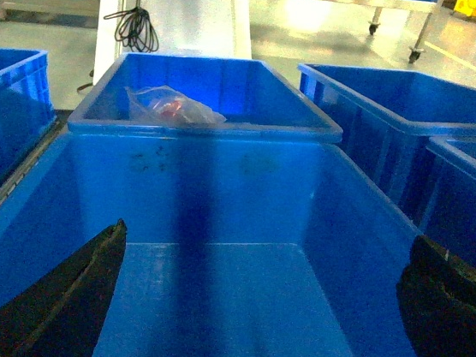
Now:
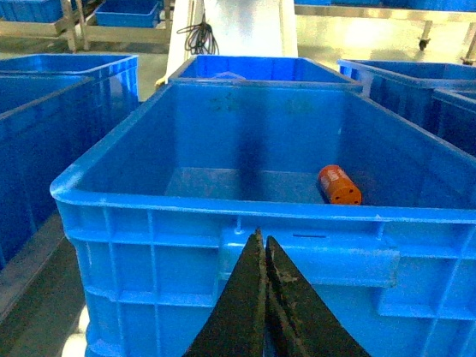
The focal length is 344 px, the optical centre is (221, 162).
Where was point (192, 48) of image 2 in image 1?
[124, 38]
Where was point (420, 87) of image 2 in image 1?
[410, 133]
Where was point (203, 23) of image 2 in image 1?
[137, 8]
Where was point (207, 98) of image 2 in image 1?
[128, 153]
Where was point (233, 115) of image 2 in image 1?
[167, 175]
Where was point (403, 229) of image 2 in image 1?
out of view
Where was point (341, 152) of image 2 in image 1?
[312, 222]
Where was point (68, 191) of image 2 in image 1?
out of view
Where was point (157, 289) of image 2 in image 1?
out of view
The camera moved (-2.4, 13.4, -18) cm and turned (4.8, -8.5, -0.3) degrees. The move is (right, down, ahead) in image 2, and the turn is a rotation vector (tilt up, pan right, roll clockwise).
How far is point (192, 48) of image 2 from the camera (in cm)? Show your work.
Same point in image 1: (124, 38)
Lens distortion: small
Corrected for the turn = (124, 38) rotated by (-4.8, 8.5, 0.3) degrees = (180, 72)
Parallax in y = 72 - 48 = 24 px
Pixels from centre = 72 - 162 = -90 px
Depth = (focal length * move down - pixels from centre * move ahead) / parallax = (344 * 13.4 - (-90) * (-18)) / 24 = (4609.6 - 1620) / 24 = 2989.6 / 24 = 124.6 cm
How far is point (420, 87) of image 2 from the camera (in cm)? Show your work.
Same point in image 1: (410, 133)
Lens distortion: small
Corrected for the turn = (410, 133) rotated by (-4.8, 8.5, 0.3) degrees = (482, 162)
Parallax in y = 162 - 87 = 75 px
Pixels from centre = 162 - 162 = 0 px
Depth = (focal length * move down - pixels from centre * move ahead) / parallax = (344 * 13.4 - 0 * (-18)) / 75 = (4609.6 - 0) / 75 = 4609.6 / 75 = 61.5 cm
